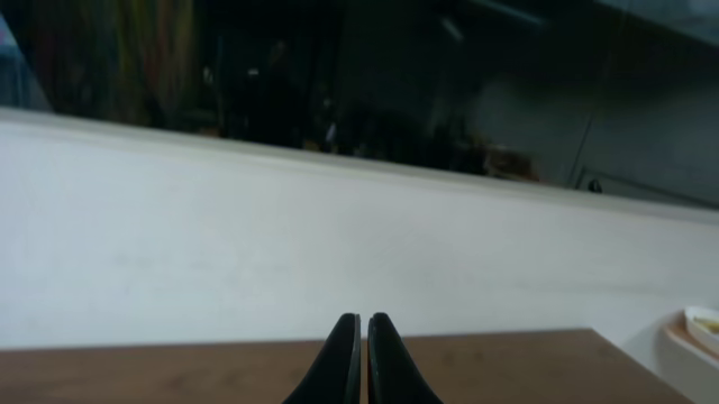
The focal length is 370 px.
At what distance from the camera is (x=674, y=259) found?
1103mm

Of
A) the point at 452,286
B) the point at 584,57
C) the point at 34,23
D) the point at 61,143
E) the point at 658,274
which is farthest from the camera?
the point at 658,274

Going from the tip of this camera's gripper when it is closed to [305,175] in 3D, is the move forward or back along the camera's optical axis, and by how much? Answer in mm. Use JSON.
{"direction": "forward", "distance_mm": 605}

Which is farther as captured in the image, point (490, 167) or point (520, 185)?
point (490, 167)

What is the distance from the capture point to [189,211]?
2.122ft

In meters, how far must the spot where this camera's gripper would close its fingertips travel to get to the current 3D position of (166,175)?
0.628

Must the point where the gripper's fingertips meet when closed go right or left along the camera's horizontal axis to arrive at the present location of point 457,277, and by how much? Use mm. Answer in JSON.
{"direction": "right", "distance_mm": 230}

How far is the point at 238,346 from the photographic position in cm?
69.8

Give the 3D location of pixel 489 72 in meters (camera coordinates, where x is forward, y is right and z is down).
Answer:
(0.934, 0.326, -0.336)

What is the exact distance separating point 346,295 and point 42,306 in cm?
53.9

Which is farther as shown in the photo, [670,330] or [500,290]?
[670,330]

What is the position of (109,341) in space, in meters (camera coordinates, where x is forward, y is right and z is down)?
(0.656, -0.459, 0.252)

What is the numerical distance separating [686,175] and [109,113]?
1651 mm

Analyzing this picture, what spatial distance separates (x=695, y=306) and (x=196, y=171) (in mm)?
1552

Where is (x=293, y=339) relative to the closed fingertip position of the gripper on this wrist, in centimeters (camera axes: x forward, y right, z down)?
(67.8, -14.5, 25.6)

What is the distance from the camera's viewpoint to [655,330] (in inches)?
45.69

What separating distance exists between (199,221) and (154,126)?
24.7cm

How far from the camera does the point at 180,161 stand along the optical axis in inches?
24.54

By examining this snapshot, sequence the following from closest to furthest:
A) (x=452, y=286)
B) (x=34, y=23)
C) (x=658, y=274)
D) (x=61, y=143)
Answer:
(x=61, y=143) < (x=34, y=23) < (x=452, y=286) < (x=658, y=274)

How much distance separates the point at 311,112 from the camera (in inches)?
32.95

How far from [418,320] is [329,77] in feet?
1.984

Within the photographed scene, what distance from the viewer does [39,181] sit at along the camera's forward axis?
0.565 meters

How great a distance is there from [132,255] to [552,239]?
943 mm

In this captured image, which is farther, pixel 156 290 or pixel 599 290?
pixel 599 290

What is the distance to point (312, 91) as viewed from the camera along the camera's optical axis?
2.714 ft

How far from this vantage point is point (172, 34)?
71.7 centimetres

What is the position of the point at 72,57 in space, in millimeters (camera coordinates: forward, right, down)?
(671, -539, -271)
